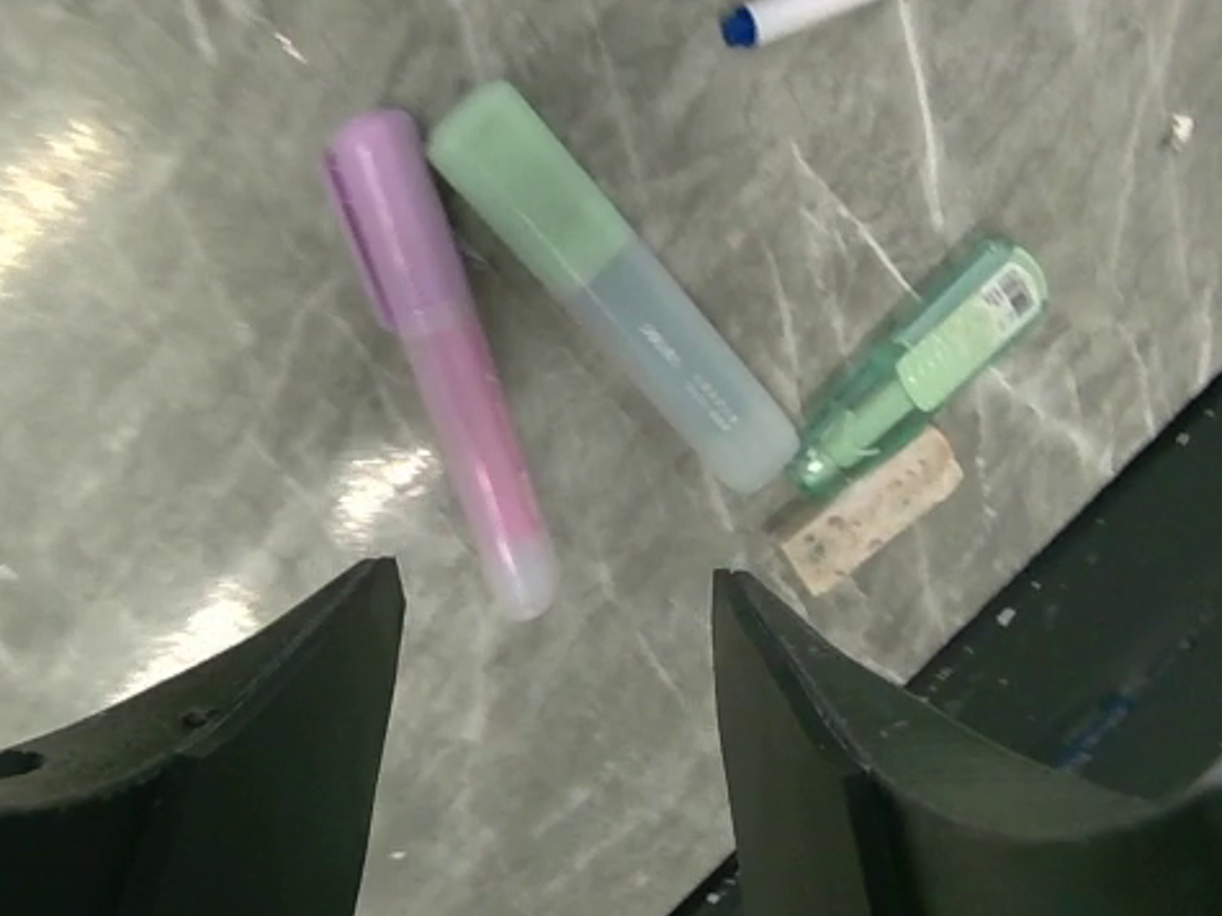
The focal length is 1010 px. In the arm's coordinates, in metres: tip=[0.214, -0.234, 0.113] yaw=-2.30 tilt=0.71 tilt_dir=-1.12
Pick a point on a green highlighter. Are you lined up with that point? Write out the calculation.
Green highlighter: pixel (605, 276)
Where the gripper would land if lowered vertically: (458, 463)
Offset right in the picture ≈ 0.034 m
Offset up in the picture ≈ 0.041 m
Picture right, in the arm's axes = (cos(yaw), sin(yaw)) = (cos(-2.30), sin(-2.30)) = (-0.666, -0.746)
Picture up, in the arm's axes = (-sin(yaw), cos(yaw)) = (0.746, -0.666)
Move = offset right × picture right + offset up × picture up = 0.034 × (-0.666, -0.746) + 0.041 × (0.746, -0.666) = (0.008, -0.053) m
Target = tip + move = (0.214, -0.234) + (0.008, -0.053) = (0.222, -0.287) m
Distance to move = √(0.008² + (-0.053)²) = 0.054 m
Lined up (within 0.02 m)? 0.054 ≥ 0.02, so no
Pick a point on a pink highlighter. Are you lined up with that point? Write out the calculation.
Pink highlighter: pixel (438, 369)
Where the gripper would land if lowered vertically: (458, 463)
Offset right in the picture ≈ -0.004 m
Offset up in the picture ≈ 0.022 m
Picture right, in the arm's axes = (cos(yaw), sin(yaw)) = (cos(-2.30), sin(-2.30)) = (-0.666, -0.746)
Picture up, in the arm's axes = (-sin(yaw), cos(yaw)) = (0.746, -0.666)
Move = offset right × picture right + offset up × picture up = -0.004 × (-0.666, -0.746) + 0.022 × (0.746, -0.666) = (0.019, -0.012) m
Target = tip + move = (0.214, -0.234) + (0.019, -0.012) = (0.233, -0.246) m
Distance to move = √(0.019² + (-0.012)²) = 0.022 m
Lined up (within 0.02 m)? 0.022 ≥ 0.02, so no
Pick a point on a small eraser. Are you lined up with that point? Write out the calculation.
Small eraser: pixel (868, 546)
Where the gripper would land if lowered vertically: (458, 463)
Offset right in the picture ≈ 0.113 m
Offset up in the picture ≈ -0.032 m
Picture right, in the arm's axes = (cos(yaw), sin(yaw)) = (cos(-2.30), sin(-2.30)) = (-0.666, -0.746)
Picture up, in the arm's axes = (-sin(yaw), cos(yaw)) = (0.746, -0.666)
Move = offset right × picture right + offset up × picture up = 0.113 × (-0.666, -0.746) + (-0.032) × (0.746, -0.666) = (-0.099, -0.063) m
Target = tip + move = (0.214, -0.234) + (-0.099, -0.063) = (0.115, -0.297) m
Distance to move = √((-0.099)² + (-0.063)²) = 0.117 m
Lined up (within 0.02 m)? 0.117 ≥ 0.02, so no
